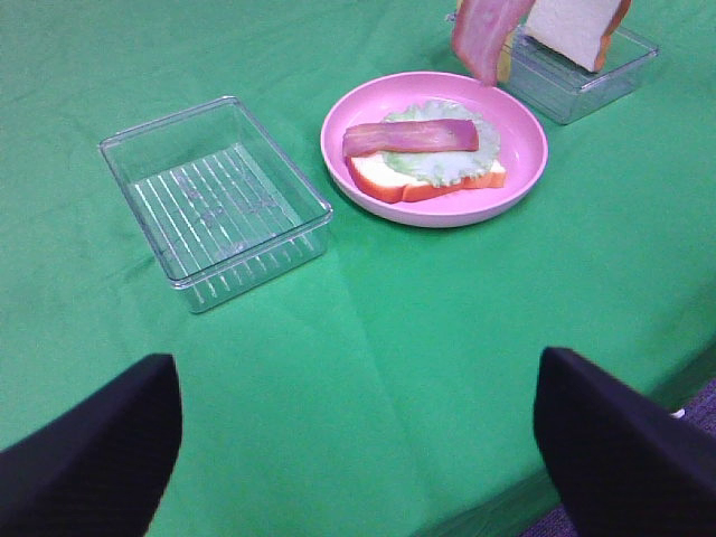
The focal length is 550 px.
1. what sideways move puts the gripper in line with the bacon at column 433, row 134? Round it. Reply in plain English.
Lining my fingers up with the bacon at column 433, row 134 takes a sideways move of 8 cm to the right.
